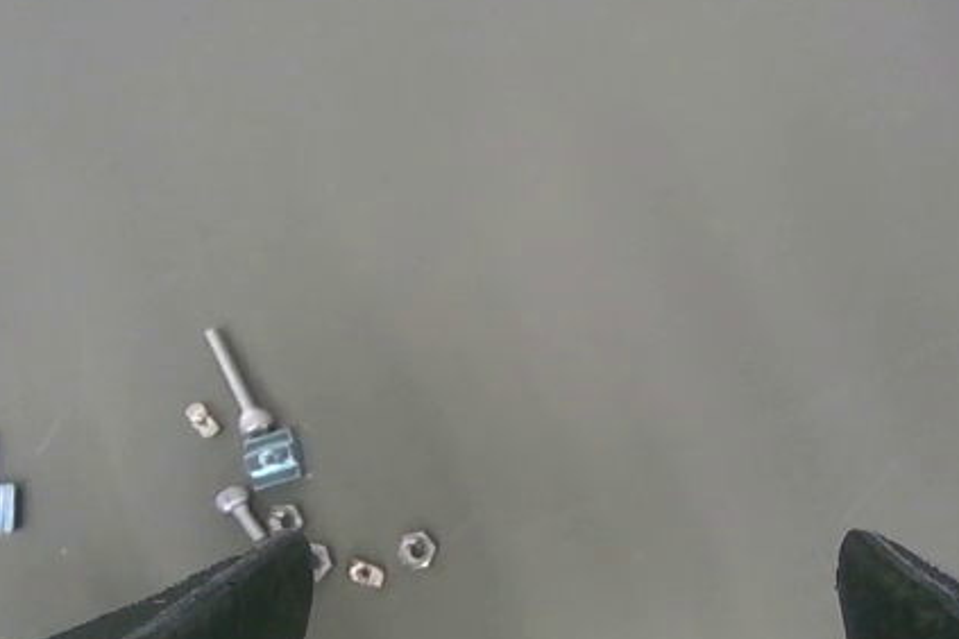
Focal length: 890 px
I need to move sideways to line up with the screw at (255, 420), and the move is 12.7 cm to the left.
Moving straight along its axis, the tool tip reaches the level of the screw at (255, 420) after 14.3 cm.
